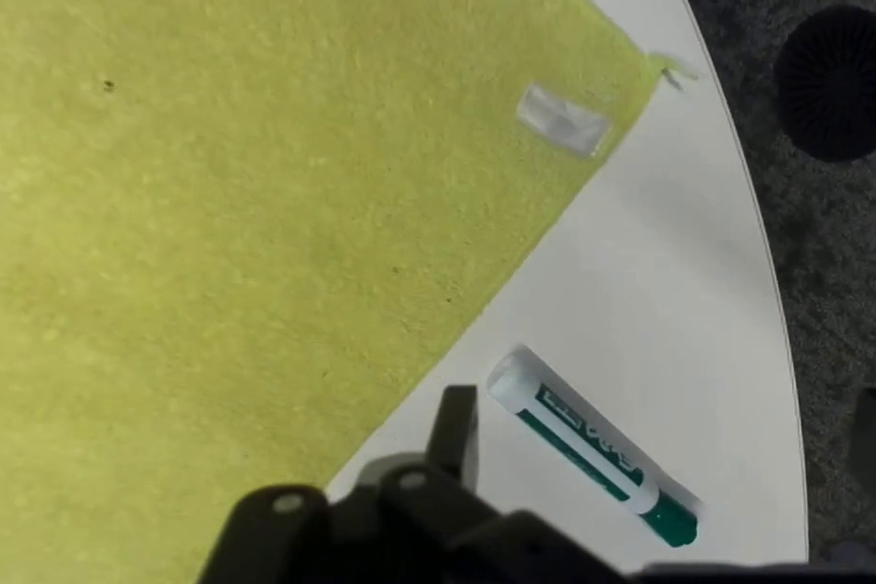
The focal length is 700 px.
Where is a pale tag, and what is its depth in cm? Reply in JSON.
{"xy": [562, 119], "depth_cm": 28.7}
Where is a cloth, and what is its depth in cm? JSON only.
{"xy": [207, 251], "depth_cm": 28.1}
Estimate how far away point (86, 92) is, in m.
0.263
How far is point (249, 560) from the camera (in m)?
0.094
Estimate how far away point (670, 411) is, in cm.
32.0
